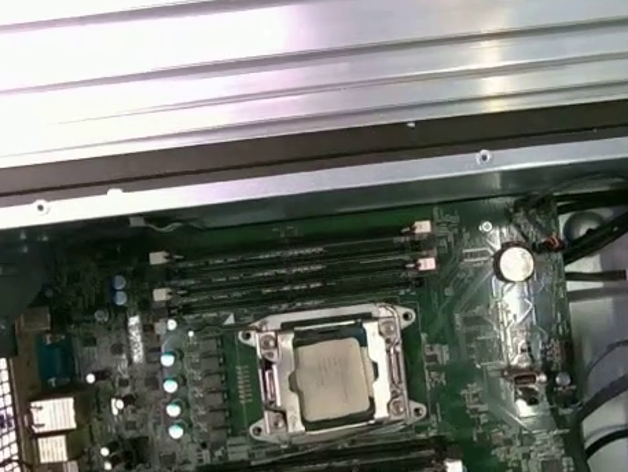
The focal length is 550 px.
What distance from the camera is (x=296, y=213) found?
1.007ft

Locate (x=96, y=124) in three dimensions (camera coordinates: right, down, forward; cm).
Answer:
(-13.5, -6.9, 35.2)

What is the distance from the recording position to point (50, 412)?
0.29 meters

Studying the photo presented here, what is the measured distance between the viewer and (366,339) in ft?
1.02

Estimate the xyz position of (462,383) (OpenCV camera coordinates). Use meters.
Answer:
(0.088, 0.087, 0.312)

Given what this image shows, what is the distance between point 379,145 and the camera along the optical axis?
172 millimetres

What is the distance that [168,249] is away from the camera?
31.9 cm

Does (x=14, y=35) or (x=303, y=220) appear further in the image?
(x=14, y=35)

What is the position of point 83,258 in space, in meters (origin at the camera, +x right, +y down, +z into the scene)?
(-0.134, 0.013, 0.325)

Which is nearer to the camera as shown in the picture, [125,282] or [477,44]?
[125,282]

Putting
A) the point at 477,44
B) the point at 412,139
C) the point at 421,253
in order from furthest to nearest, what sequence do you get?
1. the point at 477,44
2. the point at 421,253
3. the point at 412,139

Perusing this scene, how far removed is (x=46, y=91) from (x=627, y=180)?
1.164 feet

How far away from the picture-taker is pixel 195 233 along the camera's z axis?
323 millimetres

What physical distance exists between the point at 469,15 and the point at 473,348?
8.08 inches

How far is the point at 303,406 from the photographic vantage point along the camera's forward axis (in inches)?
11.95

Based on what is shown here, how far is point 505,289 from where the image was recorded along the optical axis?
0.32 meters

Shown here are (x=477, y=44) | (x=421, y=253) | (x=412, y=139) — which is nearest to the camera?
(x=412, y=139)

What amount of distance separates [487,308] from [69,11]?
12.31 inches

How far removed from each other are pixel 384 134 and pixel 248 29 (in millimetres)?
211

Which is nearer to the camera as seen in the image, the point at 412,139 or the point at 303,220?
the point at 412,139

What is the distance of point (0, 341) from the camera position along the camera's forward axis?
0.28m

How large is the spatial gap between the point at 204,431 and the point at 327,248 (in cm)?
12.9

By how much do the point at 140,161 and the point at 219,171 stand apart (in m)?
0.02
